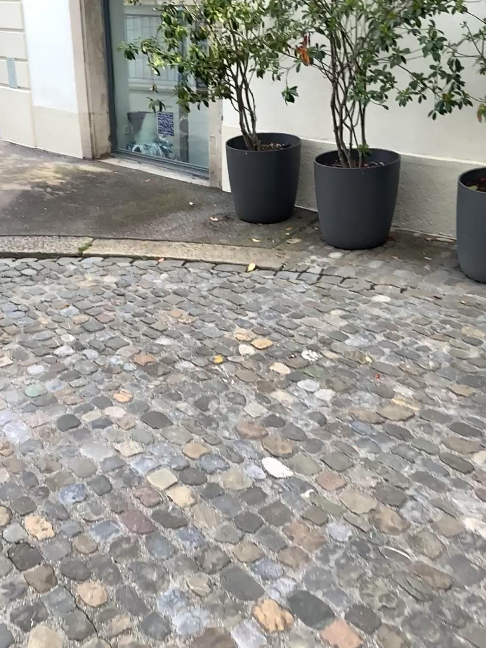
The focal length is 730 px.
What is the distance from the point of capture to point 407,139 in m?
4.74

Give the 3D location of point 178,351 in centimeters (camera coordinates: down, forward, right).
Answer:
(13, 338, -30)

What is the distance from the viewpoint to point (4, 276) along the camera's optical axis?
4.37 metres

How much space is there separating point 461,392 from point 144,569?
1.52 m

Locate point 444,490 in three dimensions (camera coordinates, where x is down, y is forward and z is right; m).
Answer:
(0.54, 2.38, 0.65)

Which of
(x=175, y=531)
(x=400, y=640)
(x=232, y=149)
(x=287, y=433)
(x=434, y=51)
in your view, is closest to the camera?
(x=400, y=640)

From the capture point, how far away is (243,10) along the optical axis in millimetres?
3941

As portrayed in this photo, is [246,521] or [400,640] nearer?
[400,640]

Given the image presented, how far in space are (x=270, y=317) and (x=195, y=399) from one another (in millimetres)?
855

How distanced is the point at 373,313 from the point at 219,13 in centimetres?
183

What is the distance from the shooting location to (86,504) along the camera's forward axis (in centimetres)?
237

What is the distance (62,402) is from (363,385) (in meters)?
1.24

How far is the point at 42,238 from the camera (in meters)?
4.93

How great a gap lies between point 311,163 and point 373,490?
3067 mm

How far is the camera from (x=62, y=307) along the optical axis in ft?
12.8

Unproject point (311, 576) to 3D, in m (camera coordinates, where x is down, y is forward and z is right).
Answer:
(0.70, 2.04, 0.19)

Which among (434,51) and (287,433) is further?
(434,51)

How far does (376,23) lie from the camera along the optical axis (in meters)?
3.94

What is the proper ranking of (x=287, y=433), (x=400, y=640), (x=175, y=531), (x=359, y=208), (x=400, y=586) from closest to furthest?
(x=400, y=640)
(x=400, y=586)
(x=175, y=531)
(x=287, y=433)
(x=359, y=208)

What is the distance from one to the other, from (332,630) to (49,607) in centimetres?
76

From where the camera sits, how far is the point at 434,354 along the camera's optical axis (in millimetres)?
3283

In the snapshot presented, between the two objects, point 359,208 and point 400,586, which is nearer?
point 400,586

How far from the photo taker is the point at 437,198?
464 cm
